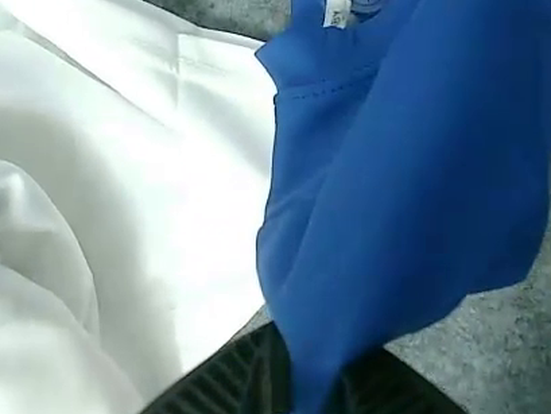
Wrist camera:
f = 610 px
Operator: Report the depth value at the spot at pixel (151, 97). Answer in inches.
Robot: 9.0 in.
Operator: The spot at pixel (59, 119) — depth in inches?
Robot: 8.9 in.
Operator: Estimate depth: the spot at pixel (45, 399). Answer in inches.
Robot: 7.9 in.
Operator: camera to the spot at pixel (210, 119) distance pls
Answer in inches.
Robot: 9.0 in.
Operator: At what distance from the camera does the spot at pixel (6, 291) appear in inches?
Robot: 7.4 in.
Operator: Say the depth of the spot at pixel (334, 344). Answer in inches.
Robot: 4.7 in.
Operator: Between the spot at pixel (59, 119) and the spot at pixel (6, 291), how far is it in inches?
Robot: 2.7 in.
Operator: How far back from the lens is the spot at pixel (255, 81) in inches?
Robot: 9.1 in.
